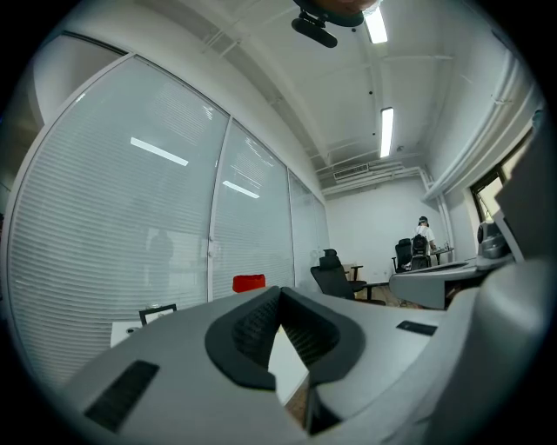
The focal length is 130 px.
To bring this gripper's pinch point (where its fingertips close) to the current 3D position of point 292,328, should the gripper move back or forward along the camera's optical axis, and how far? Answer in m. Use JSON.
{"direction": "back", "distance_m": 0.029}

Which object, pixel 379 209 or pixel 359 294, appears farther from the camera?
pixel 379 209

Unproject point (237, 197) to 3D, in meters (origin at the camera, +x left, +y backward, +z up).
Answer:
(0.321, -1.011, 0.183)

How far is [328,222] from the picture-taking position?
3596mm

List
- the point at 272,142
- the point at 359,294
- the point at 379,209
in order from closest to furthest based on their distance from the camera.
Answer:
the point at 272,142
the point at 359,294
the point at 379,209

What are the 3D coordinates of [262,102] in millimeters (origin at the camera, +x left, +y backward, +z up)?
(256, -1781, 2031)

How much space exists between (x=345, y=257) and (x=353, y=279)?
1.079m

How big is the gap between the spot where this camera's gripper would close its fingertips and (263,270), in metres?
1.059

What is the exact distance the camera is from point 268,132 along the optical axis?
1.708m

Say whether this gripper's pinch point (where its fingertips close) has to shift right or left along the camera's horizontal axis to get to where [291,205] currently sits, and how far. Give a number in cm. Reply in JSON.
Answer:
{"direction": "right", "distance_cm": 19.8}

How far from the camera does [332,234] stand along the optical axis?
3.472 meters

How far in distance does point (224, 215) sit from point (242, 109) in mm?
1388

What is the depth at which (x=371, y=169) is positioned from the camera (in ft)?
9.535

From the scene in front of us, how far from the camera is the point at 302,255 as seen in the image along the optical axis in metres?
1.801

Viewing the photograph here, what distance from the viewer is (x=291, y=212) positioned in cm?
175.2

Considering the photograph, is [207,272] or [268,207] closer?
[207,272]

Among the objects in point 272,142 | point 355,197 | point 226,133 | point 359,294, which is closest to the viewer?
point 226,133

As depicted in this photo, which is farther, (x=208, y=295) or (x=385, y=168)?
(x=385, y=168)

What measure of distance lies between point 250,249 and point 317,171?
339.8cm

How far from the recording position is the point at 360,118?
6.698 feet

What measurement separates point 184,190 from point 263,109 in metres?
1.995

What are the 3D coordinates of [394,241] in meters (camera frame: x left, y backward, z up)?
(-2.936, -2.623, -0.519)

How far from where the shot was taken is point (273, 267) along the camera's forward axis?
1.223 metres

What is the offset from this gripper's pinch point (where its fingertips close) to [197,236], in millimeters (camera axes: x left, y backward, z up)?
(468, -580, -41)

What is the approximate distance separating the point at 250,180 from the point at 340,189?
310.8 centimetres

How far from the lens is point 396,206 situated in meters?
2.756

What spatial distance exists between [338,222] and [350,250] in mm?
818
